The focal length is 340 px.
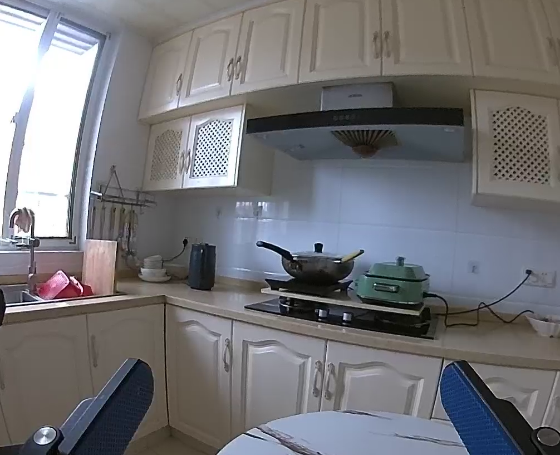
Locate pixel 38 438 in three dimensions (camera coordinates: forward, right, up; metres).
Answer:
(0.061, -0.065, -0.052)

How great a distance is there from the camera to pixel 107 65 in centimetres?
189.0

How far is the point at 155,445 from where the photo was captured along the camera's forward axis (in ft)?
4.712

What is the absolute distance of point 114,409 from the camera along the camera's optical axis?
8.3 cm

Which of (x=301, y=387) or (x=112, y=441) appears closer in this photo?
(x=112, y=441)

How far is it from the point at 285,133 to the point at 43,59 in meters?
1.585

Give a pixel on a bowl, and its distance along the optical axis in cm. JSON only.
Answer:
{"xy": [552, 324], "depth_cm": 101.9}

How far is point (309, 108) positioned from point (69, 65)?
157.6 cm

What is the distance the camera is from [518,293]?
4.209 ft

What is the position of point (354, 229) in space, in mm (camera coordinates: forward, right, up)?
(1708, 375, -8)

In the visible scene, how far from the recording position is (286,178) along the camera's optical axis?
1939mm

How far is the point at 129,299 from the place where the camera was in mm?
1374

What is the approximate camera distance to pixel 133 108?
6.712ft

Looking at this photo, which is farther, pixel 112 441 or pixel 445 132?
pixel 445 132

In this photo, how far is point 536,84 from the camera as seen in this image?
973mm

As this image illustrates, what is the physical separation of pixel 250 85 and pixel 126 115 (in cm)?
91.8

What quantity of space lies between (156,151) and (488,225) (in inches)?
77.35

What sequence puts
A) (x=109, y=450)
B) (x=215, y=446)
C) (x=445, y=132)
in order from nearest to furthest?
1. (x=109, y=450)
2. (x=445, y=132)
3. (x=215, y=446)
